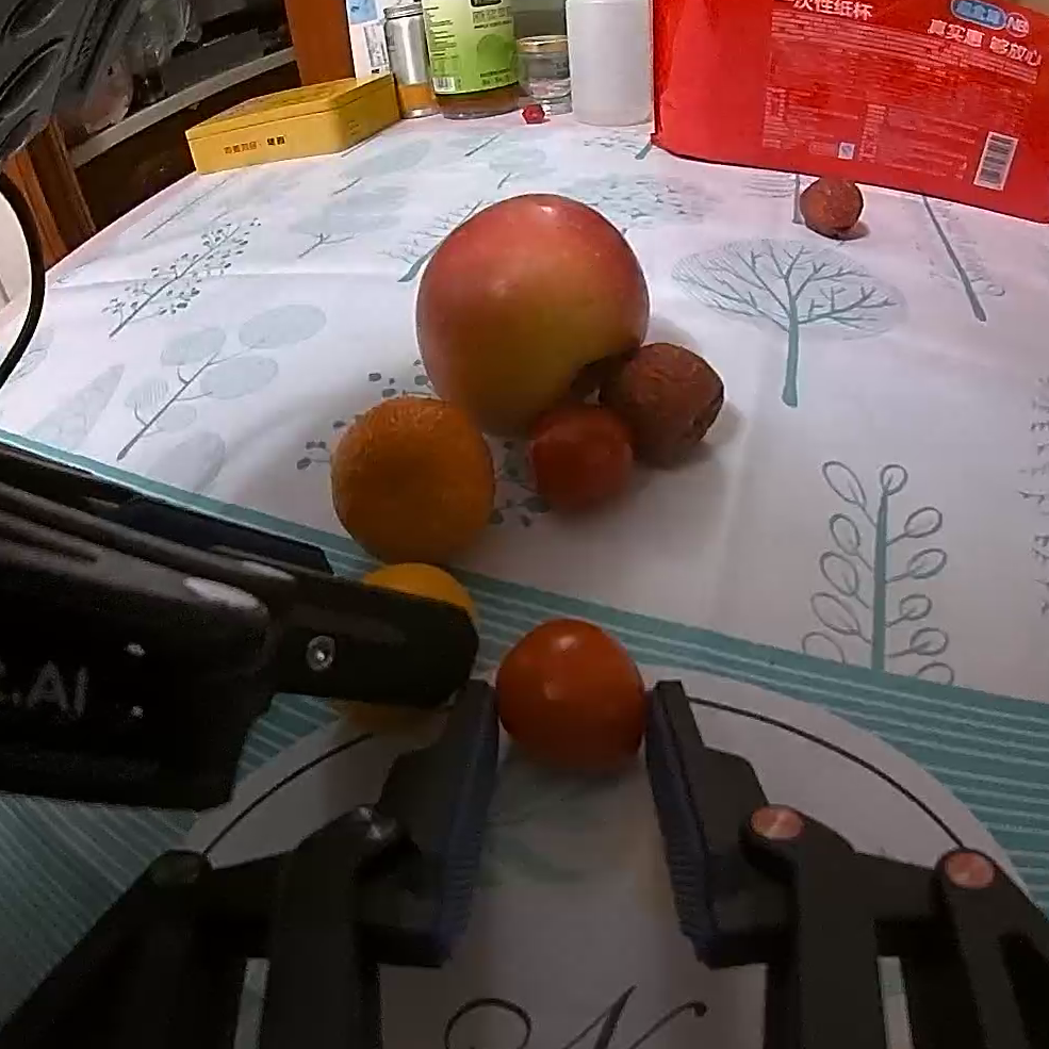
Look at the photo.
### Judging by the image, how wide do you think the red tomato is?
~1.1in

### How far away from the viewer does the red tomato sit?
~4.4in

